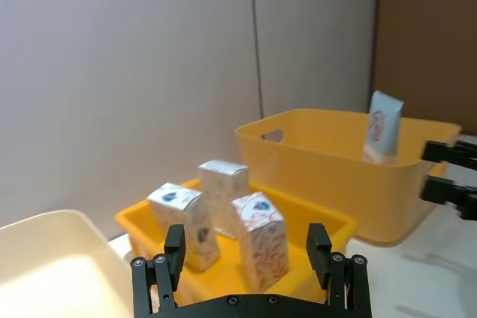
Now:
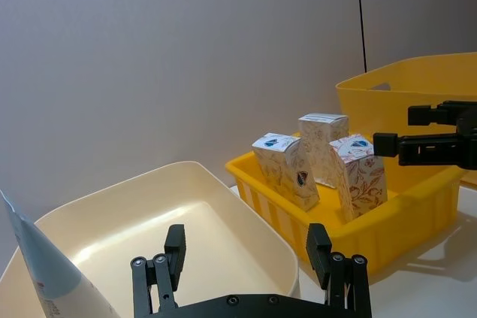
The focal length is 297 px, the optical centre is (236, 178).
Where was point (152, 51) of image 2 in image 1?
[22, 76]
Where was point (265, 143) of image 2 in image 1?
[163, 197]
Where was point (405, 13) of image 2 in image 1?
[294, 69]
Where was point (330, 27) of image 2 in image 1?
[231, 72]
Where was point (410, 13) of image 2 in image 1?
[299, 69]
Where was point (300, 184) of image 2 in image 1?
[201, 241]
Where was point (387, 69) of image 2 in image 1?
[281, 117]
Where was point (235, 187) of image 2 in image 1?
[127, 236]
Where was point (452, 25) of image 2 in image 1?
[329, 84]
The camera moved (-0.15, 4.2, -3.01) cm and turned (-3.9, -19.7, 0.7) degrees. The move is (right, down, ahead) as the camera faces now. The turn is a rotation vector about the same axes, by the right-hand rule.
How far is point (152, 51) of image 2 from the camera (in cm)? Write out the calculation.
Match in image 1: (22, 76)
Lens distortion: small
Corrected for the turn = (22, 76) rotated by (3.9, 19.7, -0.7) degrees = (146, 73)
Shift in y = 73 - 51 = 22 px
Pixels from centre = 73 - 178 = -105 px
Depth = (focal length * move down - pixels from centre * move ahead) / shift = (297 * 4.2 - (-105) * (-3.01)) / 22 = (1247.4 - 316.05) / 22 = 931.35 / 22 = 42.3 cm
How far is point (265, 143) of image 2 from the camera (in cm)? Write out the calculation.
Match in image 1: (163, 197)
Lens distortion: small
Corrected for the turn = (163, 197) rotated by (3.9, 19.7, -0.7) degrees = (267, 177)
Shift in y = 177 - 143 = 34 px
Pixels from centre = 177 - 178 = -1 px
Depth = (focal length * move down - pixels from centre * move ahead) / shift = (297 * 4.2 - (-1) * (-3.01)) / 34 = (1247.4 - 3.01) / 34 = 1244.39 / 34 = 36.6 cm
